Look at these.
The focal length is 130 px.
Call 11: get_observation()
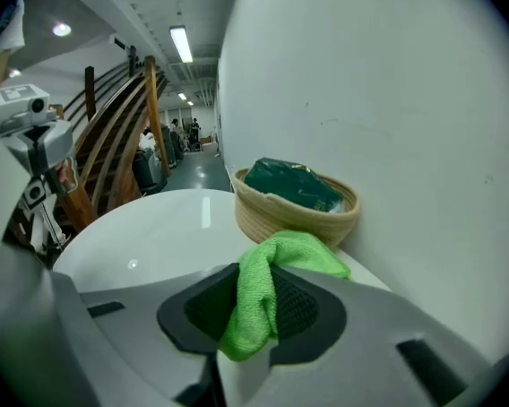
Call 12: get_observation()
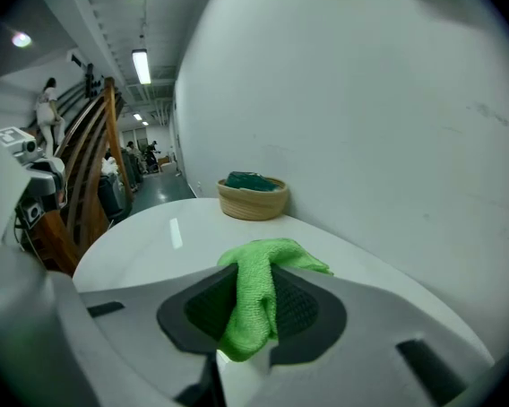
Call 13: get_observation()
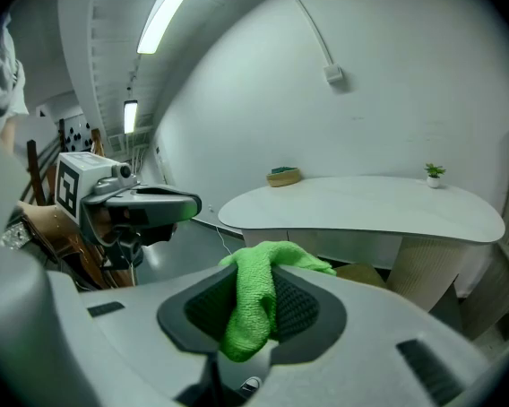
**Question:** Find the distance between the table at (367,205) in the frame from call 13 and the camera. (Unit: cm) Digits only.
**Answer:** 37.6

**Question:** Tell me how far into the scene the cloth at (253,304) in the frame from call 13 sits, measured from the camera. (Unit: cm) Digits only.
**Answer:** 7.6

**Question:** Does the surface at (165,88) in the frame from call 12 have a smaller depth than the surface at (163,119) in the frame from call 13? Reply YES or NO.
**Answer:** NO

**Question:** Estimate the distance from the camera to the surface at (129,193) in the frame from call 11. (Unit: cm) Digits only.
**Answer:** 130.5

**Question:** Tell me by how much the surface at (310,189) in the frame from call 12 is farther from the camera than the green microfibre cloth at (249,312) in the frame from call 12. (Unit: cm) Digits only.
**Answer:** 26.5

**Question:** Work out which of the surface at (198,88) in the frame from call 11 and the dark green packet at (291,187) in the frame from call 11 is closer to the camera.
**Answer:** dark green packet at (291,187) in the frame from call 11

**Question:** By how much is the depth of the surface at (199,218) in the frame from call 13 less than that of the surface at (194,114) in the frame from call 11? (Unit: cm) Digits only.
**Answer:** 122.7

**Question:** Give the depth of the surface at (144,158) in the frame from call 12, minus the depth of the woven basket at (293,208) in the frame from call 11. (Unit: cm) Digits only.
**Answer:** 362.5

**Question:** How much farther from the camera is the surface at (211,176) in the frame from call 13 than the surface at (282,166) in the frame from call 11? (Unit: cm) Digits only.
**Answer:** 142.6

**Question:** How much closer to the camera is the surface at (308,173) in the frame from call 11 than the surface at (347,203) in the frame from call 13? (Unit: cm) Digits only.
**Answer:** 23.4

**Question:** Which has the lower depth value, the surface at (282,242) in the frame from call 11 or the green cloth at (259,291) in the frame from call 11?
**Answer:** green cloth at (259,291) in the frame from call 11

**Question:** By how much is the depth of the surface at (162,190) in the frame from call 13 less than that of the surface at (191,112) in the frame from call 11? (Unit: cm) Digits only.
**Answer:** 351.9

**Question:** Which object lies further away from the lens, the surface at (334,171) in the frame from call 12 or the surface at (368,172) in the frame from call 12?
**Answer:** surface at (334,171) in the frame from call 12

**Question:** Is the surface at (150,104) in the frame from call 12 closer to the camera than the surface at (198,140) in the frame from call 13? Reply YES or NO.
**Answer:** NO

